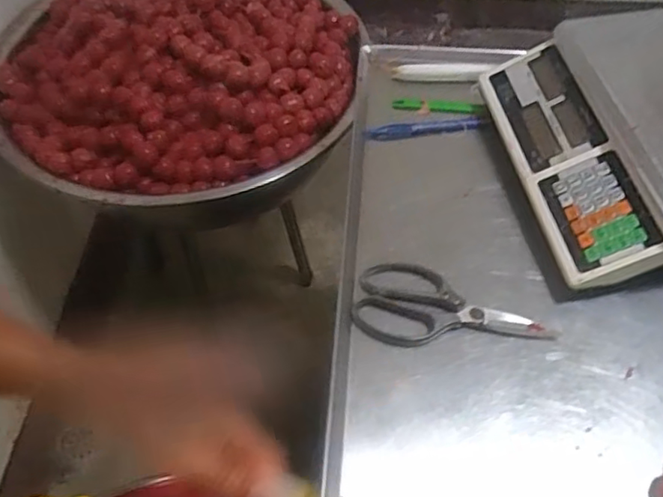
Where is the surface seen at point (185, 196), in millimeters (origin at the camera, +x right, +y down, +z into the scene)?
(-210, -74, 888)

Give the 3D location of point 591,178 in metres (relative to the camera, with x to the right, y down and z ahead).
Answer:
(0.278, -0.074, 0.634)

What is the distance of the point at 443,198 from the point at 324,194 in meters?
0.838

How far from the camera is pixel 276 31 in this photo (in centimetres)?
104.5

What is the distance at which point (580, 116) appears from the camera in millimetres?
677

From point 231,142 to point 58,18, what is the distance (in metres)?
0.409

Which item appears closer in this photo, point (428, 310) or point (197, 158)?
point (428, 310)

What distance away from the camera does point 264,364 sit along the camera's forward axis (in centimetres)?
152.0

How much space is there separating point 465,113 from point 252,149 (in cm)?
32.9

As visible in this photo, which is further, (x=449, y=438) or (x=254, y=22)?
(x=254, y=22)

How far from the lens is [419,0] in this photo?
200.0 cm

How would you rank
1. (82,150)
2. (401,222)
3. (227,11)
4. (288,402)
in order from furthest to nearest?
(288,402) → (227,11) → (82,150) → (401,222)

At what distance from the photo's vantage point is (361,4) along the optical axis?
1.980 m

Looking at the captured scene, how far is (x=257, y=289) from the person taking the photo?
59.21 inches

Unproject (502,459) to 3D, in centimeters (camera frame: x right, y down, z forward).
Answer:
(15.6, 19.3, 53.1)

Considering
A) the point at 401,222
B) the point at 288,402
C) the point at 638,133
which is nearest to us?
the point at 638,133

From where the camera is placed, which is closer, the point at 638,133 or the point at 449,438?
the point at 449,438

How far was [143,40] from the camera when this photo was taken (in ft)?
3.193

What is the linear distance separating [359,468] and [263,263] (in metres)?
0.984

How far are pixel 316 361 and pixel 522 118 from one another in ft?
3.124

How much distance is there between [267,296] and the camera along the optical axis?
1.510m

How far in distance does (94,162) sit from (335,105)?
1.233 feet

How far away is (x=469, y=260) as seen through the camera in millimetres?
658
